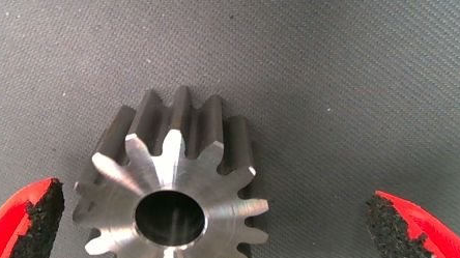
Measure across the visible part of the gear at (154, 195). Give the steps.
Real size ≈ 3.9 cm
Endpoints: (74, 218), (254, 169)
Apparent size = √((254 - 74)² + (218 - 169)²) = 187 px
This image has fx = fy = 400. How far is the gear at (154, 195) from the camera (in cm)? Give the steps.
Depth = focal length · real size / apparent size = 400 · 3.9 / 187 = 8.3 cm
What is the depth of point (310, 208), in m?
0.107
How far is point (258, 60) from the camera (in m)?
0.092
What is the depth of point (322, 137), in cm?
9.9
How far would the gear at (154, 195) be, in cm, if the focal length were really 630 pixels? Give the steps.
Depth = focal length · real size / apparent size = 630 · 3.9 / 187 = 13.1 cm
